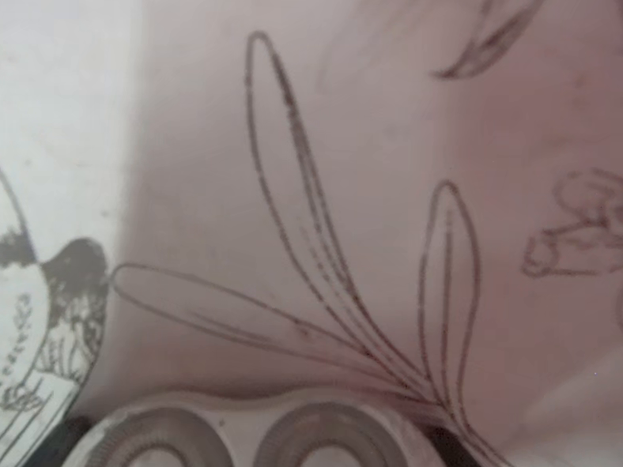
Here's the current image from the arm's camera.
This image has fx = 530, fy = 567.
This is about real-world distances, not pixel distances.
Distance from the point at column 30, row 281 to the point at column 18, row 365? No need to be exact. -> The real-world distance between the point at column 18, row 365 and the point at column 30, row 281 is approximately 0.02 meters.
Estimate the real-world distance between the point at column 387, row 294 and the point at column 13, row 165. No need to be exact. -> The point at column 387, row 294 and the point at column 13, row 165 are 0.05 meters apart.
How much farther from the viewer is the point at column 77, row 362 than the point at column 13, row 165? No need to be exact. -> Taking the point at column 13, row 165 as the reference, the point at column 77, row 362 is farther away by 0.02 meters.
